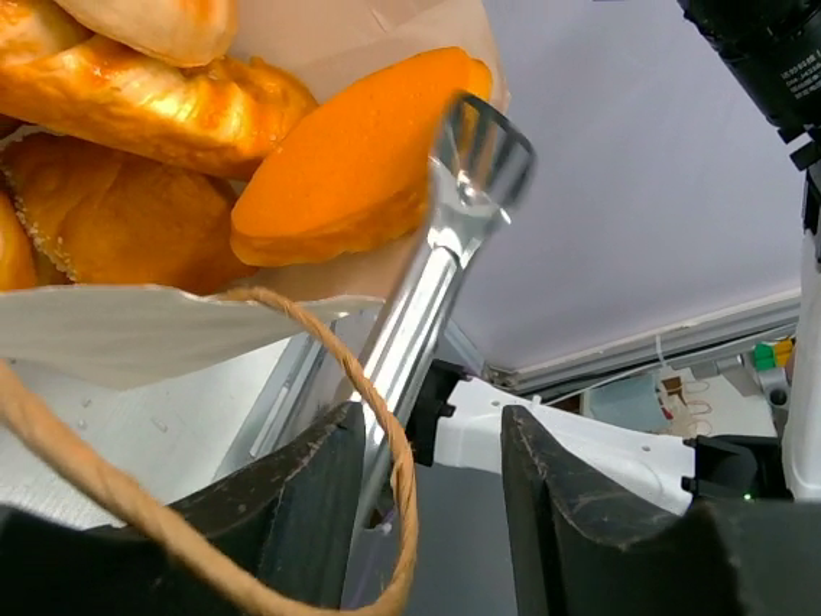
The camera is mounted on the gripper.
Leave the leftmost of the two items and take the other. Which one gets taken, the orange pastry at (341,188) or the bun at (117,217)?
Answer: the orange pastry
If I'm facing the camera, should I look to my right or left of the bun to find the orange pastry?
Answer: left
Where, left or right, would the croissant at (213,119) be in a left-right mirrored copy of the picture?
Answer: right
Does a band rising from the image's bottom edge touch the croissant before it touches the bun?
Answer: no
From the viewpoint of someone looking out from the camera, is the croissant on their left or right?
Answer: left
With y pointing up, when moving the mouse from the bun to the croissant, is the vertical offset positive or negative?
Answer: positive
